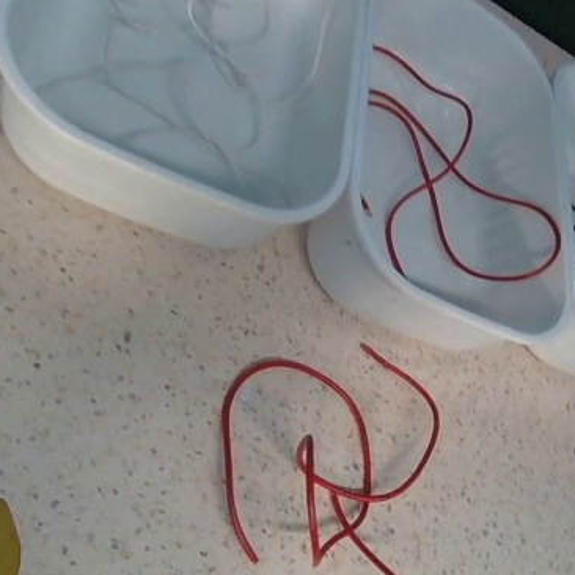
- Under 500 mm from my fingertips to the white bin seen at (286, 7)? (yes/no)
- Yes.
